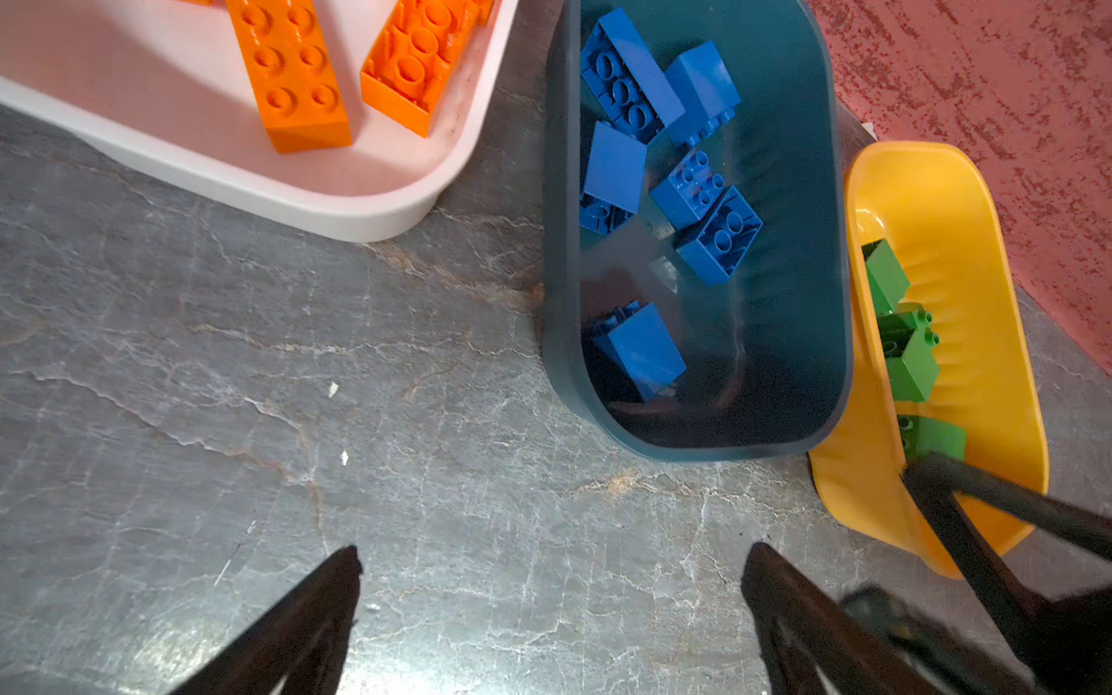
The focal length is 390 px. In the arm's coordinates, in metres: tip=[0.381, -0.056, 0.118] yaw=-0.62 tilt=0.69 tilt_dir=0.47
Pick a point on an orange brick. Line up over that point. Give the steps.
Orange brick: pixel (280, 35)
Where the gripper would land: (470, 484)
Offset right in the image ≈ -0.086 m
Offset up in the image ≈ 0.179 m
Image right, in the arm's axes = (cos(yaw), sin(yaw)) = (cos(-0.62), sin(-0.62)) = (0.814, -0.581)
Image up, in the arm's axes = (-sin(yaw), cos(yaw)) = (0.581, 0.814)
Move = offset right · image right + offset up · image up = -0.086 · (0.814, -0.581) + 0.179 · (0.581, 0.814) = (0.034, 0.196) m
New position = tip + move = (0.381, -0.056) + (0.034, 0.196) = (0.415, 0.140) m
Distance to move = √(0.034² + 0.196²) = 0.199 m
Lined up before the move (within 0.02 m)? 0.199 ≥ 0.02, so no
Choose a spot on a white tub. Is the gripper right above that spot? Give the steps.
White tub: pixel (129, 70)
Where the gripper would land: (470, 484)
Offset right in the image ≈ -0.143 m
Offset up in the image ≈ 0.164 m
Image right, in the arm's axes = (cos(yaw), sin(yaw)) = (cos(-0.62), sin(-0.62)) = (0.814, -0.581)
Image up, in the arm's axes = (-sin(yaw), cos(yaw)) = (0.581, 0.814)
Move = offset right · image right + offset up · image up = -0.143 · (0.814, -0.581) + 0.164 · (0.581, 0.814) = (-0.021, 0.217) m
New position = tip + move = (0.381, -0.056) + (-0.021, 0.217) = (0.360, 0.161) m
Distance to move = √((-0.021)² + 0.217²) = 0.218 m
Lined up (within 0.02 m)? 0.218 ≥ 0.02, so no
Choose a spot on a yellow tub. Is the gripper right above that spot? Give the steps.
Yellow tub: pixel (917, 191)
Where the gripper would land: (470, 484)
Offset right in the image ≈ 0.322 m
Offset up in the image ≈ 0.182 m
Image right, in the arm's axes = (cos(yaw), sin(yaw)) = (cos(-0.62), sin(-0.62)) = (0.814, -0.581)
Image up, in the arm's axes = (-sin(yaw), cos(yaw)) = (0.581, 0.814)
Move = offset right · image right + offset up · image up = 0.322 · (0.814, -0.581) + 0.182 · (0.581, 0.814) = (0.368, -0.039) m
New position = tip + move = (0.381, -0.056) + (0.368, -0.039) = (0.749, -0.095) m
Distance to move = √(0.368² + (-0.039)²) = 0.370 m
Lined up (within 0.02 m)? 0.370 ≥ 0.02, so no
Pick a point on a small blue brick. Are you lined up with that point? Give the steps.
Small blue brick: pixel (623, 76)
Where the gripper would land: (470, 484)
Offset right in the image ≈ 0.076 m
Offset up in the image ≈ 0.208 m
Image right, in the arm's axes = (cos(yaw), sin(yaw)) = (cos(-0.62), sin(-0.62)) = (0.814, -0.581)
Image up, in the arm's axes = (-sin(yaw), cos(yaw)) = (0.581, 0.814)
Move = offset right · image right + offset up · image up = 0.076 · (0.814, -0.581) + 0.208 · (0.581, 0.814) = (0.183, 0.125) m
New position = tip + move = (0.381, -0.056) + (0.183, 0.125) = (0.564, 0.069) m
Distance to move = √(0.183² + 0.125²) = 0.222 m
Lined up (within 0.02 m)? 0.222 ≥ 0.02, so no
